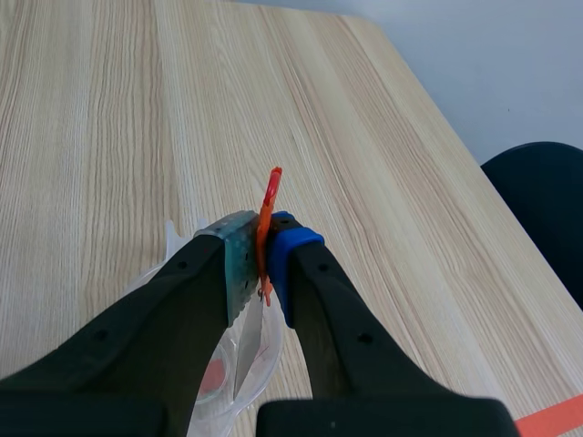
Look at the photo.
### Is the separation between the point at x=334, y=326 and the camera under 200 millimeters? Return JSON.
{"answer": true}

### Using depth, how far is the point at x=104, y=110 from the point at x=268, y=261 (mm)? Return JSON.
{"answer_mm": 348}

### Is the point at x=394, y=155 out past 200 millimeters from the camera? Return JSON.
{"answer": true}

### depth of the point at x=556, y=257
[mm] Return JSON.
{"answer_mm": 428}

